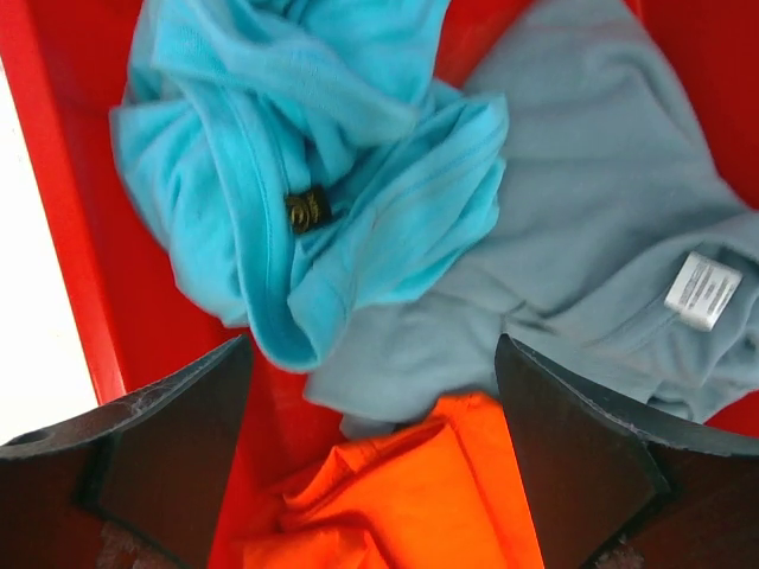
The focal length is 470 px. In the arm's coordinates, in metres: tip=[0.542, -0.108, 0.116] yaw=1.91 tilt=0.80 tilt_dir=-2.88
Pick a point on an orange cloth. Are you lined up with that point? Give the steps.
Orange cloth: pixel (422, 497)
Going straight down, the gripper lands at: (359, 317)
Gap right in the image ≈ 0.029 m
Gap up in the image ≈ -0.086 m
Image right, in the arm's axes = (cos(yaw), sin(yaw)) = (cos(1.91), sin(1.91)) = (-0.333, 0.943)
Image up, in the arm's axes = (-sin(yaw), cos(yaw)) = (-0.943, -0.333)
Move = gap right × image right + gap up × image up = 0.029 × (-0.333, 0.943) + (-0.086) × (-0.943, -0.333) = (0.071, 0.056) m
Goal = tip + move = (0.542, -0.108) + (0.071, 0.056) = (0.613, -0.052) m
Distance to move = √(0.071² + 0.056²) = 0.090 m
Lined up (within 0.02 m)? 0.090 ≥ 0.02, so no
